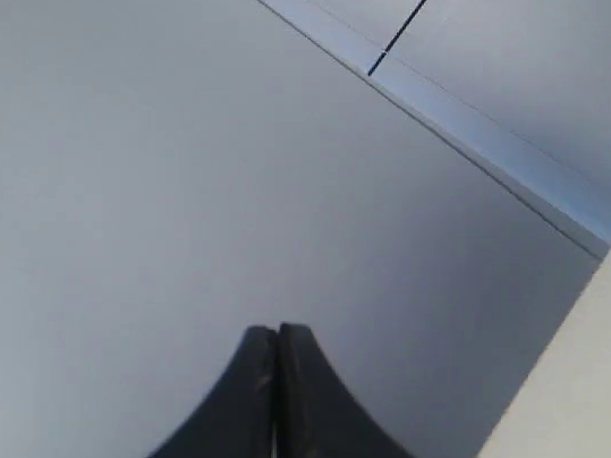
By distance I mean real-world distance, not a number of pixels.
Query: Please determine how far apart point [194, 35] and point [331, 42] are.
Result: roughly 255 millimeters
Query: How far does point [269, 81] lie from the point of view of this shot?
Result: roughly 1015 millimeters
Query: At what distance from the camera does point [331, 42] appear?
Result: roughly 1032 millimeters
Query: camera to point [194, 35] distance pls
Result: roughly 1025 millimeters
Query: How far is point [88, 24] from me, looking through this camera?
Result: roughly 1021 millimeters
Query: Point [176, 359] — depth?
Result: roughly 934 millimeters
